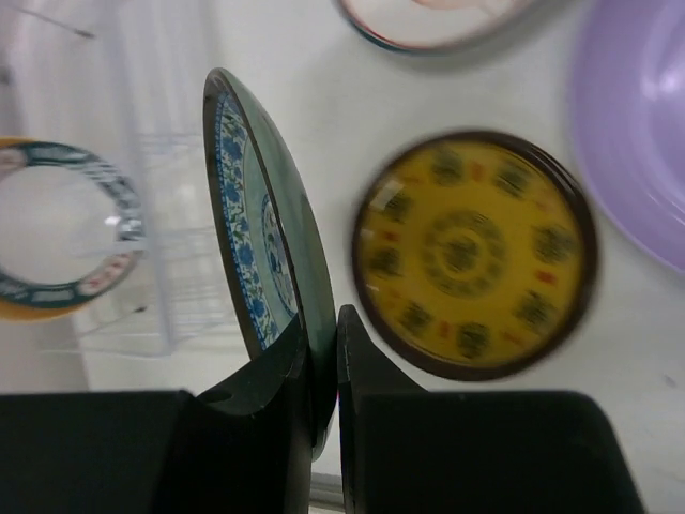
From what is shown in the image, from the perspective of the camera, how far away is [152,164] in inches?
18.80

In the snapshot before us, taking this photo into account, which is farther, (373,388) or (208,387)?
(208,387)

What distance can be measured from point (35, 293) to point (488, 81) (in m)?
0.475

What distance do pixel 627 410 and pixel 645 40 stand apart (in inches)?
7.39

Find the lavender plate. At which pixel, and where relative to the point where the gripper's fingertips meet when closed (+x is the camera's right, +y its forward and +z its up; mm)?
(642, 140), offset (151, 55, 78)

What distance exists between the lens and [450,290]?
26.9 centimetres

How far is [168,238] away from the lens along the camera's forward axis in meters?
0.480

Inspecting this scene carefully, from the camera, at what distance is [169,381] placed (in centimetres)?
52.9

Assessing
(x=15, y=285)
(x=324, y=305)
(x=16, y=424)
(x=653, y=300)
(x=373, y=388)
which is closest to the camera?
(x=16, y=424)

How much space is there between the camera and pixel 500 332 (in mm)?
251

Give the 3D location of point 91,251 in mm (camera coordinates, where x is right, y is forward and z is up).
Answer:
(-288, 478, 10)

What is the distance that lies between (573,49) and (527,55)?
23mm

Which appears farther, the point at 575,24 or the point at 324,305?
the point at 575,24

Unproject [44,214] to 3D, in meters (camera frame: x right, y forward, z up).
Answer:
(-0.327, 0.455, 0.049)

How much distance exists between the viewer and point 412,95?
0.903 ft

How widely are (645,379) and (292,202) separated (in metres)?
0.214

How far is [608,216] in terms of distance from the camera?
0.205 m

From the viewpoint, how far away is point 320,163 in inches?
13.00
